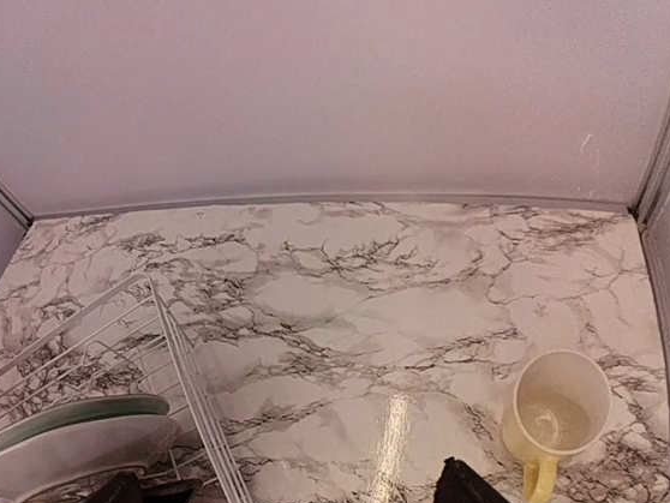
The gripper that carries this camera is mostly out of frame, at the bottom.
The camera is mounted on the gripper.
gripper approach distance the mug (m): 0.160
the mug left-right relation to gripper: right
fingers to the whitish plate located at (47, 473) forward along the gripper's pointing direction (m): 0.099
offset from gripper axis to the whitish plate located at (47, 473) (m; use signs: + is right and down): -0.168, 0.139
